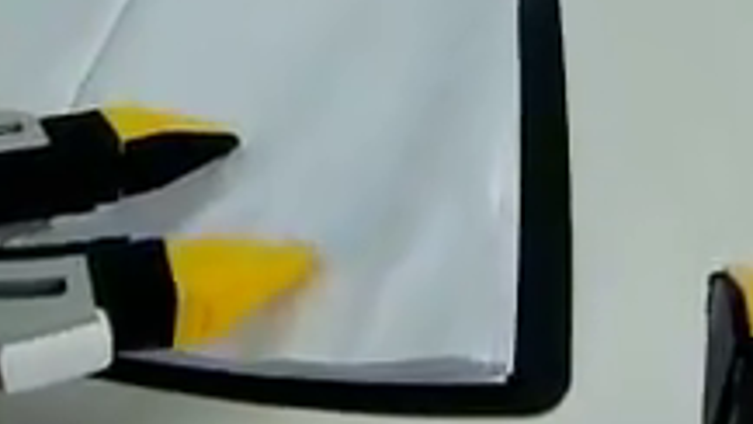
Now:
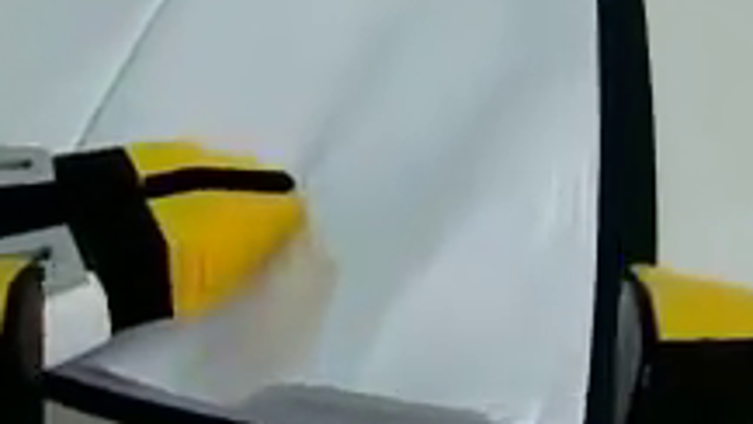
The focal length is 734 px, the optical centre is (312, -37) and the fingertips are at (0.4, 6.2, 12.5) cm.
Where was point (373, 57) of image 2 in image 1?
[320, 61]
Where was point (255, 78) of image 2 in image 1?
[213, 80]
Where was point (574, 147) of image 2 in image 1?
[501, 132]
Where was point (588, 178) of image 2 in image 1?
[511, 156]
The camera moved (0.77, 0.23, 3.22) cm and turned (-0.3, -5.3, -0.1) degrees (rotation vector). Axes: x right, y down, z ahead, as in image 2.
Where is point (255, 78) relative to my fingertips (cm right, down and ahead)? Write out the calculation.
Match in image 1: (213, 80)
Lens distortion: small
With the camera's turn undone = (213, 80) rotated by (0.3, 5.3, 0.1) degrees = (281, 75)
Disparity in x = 281 − 255 = 26 px
Pixels from centre = 281 − 312 = -31 px
Depth = (focal length × move right − pixels from centre × move ahead) / disparity = (734 × 0.77 − (-31) × 3.22) / 26 = (565.18 − (-99.82)) / 26 = 665 / 26 = 25.6 cm
Right of the camera = (x − centre x) × depth / focal length = (255 − 312) × 25.6 / 734 = -2.0 cm
Down from the camera = (y − centre y) × depth / focal length = (78 − (-37)) × 25.6 / 734 = 4.0 cm
Offset = (right, down, depth) − fingertips = (-2.0, 4.0, 25.6) − (0.4, 6.2, 12.5) = (-2.4, -2.2, 13.1) cm
Between the fingers? no
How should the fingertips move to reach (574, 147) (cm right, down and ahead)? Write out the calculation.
Match in image 1: (501, 132)
Lens distortion: too large to triangulate
Depth ≈ 18.7 cm
Right of the camera ≈ 7.1 cm
Down from the camera ≈ 5.0 cm
Offset = (right, down, depth) − fingertips = (7.1, 5.0, 18.7) − (0.4, 6.2, 12.5) = (6.7, -1.2, 6.2) cm
Between the fingers? no
